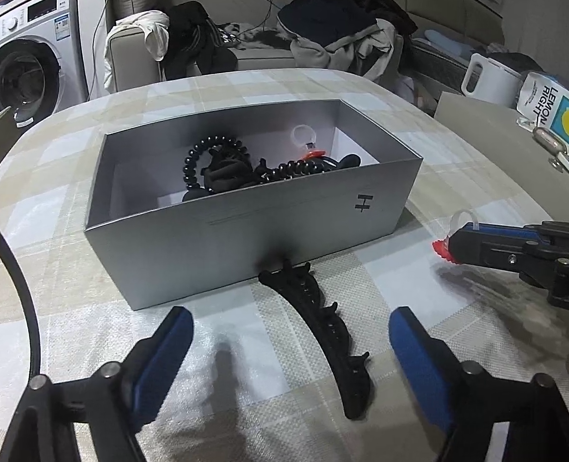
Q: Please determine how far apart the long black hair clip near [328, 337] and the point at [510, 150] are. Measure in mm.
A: Roughly 368 millimetres.
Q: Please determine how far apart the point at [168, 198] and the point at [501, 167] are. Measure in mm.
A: Roughly 412 millimetres.
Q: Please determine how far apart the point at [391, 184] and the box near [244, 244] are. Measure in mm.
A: Roughly 90 millimetres.
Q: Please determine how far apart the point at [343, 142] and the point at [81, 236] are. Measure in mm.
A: Roughly 220 millimetres.
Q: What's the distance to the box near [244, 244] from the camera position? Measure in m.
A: Roughly 0.140 metres from the viewpoint.
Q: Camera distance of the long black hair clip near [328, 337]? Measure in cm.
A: Depth: 13.0 centimetres.
